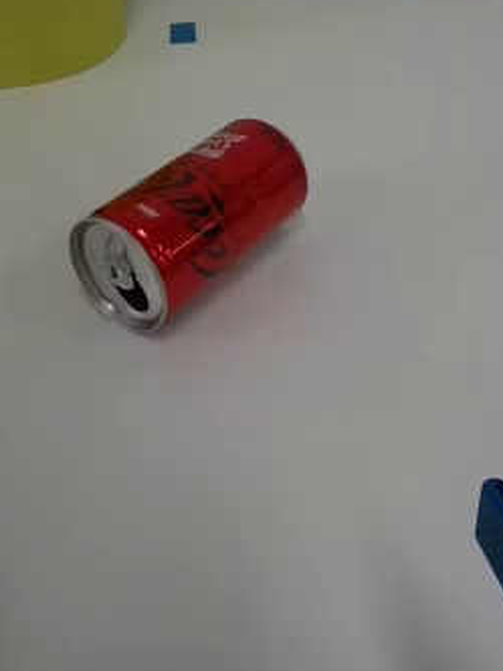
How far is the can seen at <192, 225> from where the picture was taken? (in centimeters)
30.6 cm
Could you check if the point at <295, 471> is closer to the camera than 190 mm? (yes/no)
no
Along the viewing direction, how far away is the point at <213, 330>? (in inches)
12.8 in
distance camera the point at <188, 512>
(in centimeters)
26.1 cm
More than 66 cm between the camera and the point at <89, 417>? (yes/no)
no
